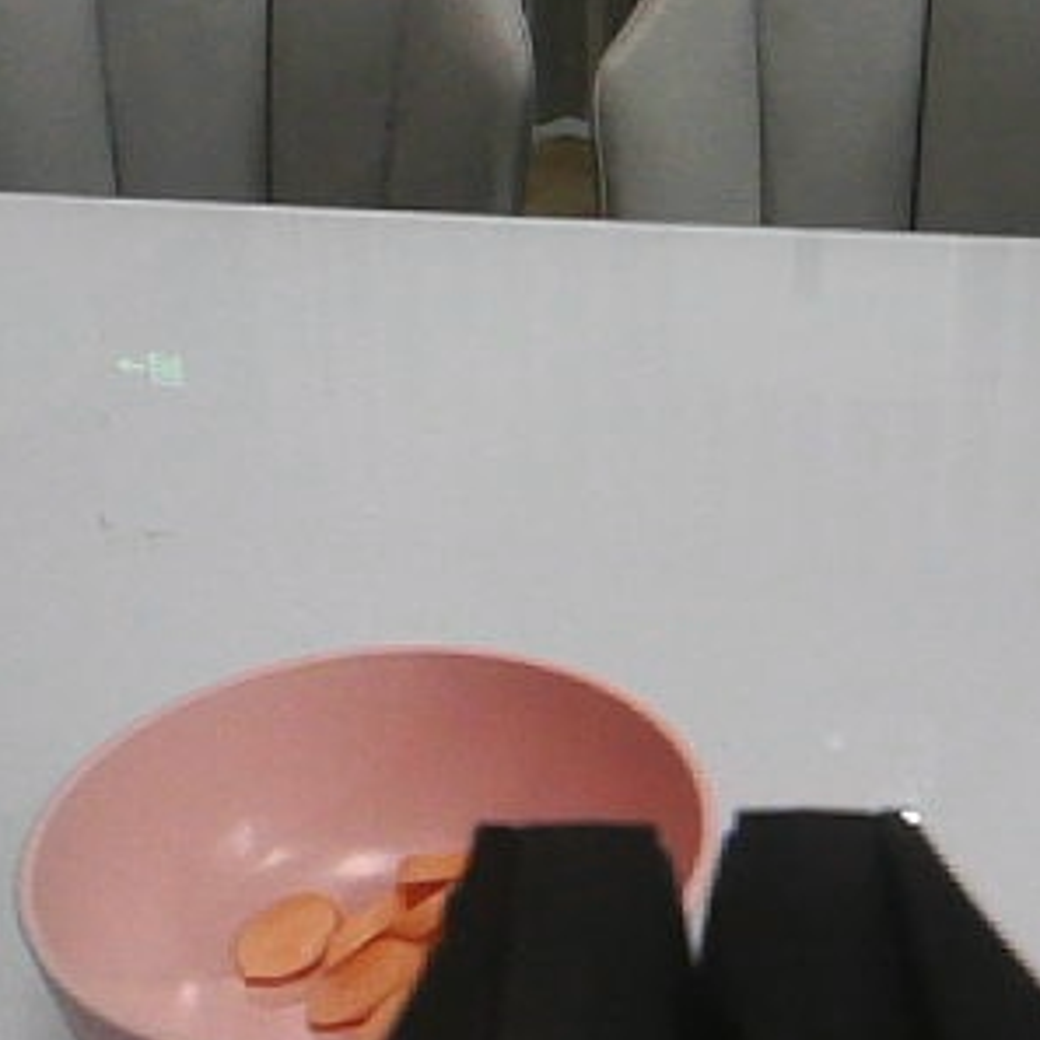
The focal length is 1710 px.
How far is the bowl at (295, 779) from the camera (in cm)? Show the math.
Real size ≈ 13.2 cm
Edge pixels: (75, 1037), (611, 686)
Size in pixels = √((611 - 75)² + (1037 - 686)²) = 641 px
Depth = focal length · real size / size in pixels = 1710 · 13.2 / 641 = 35.2 cm
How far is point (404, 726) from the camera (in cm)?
39.5
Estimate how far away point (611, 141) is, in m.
1.175
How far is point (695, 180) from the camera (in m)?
1.200
